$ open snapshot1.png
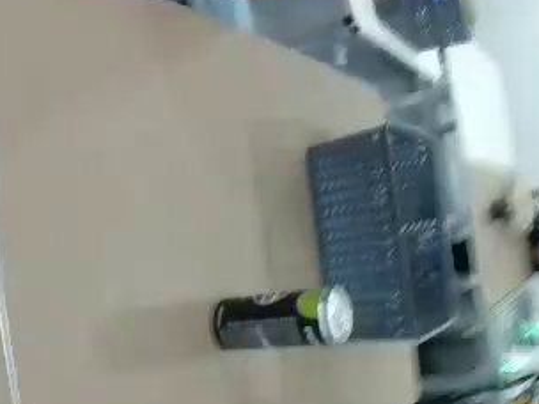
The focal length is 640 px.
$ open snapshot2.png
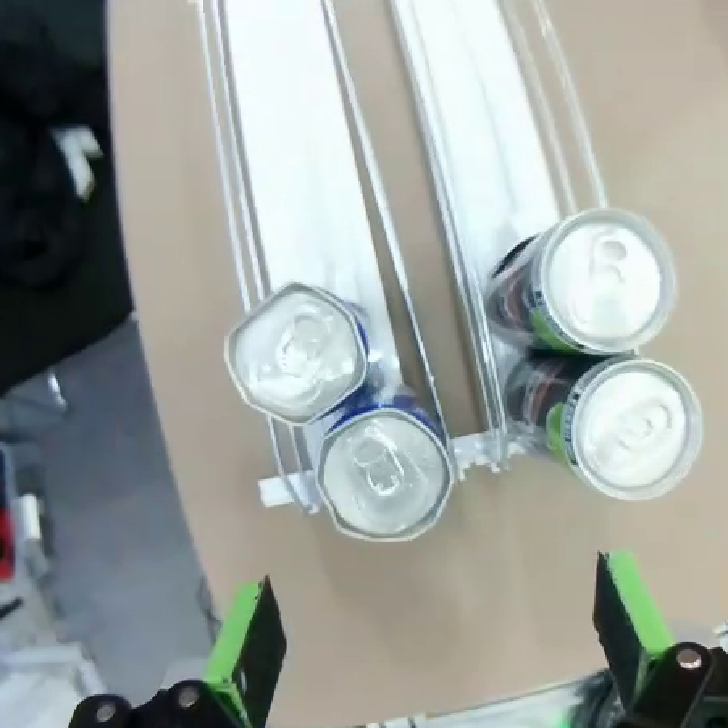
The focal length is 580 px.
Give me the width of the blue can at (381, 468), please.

48 millimeters

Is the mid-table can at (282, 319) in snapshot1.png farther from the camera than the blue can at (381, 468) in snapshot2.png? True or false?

true

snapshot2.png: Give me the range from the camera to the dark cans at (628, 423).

212 millimeters

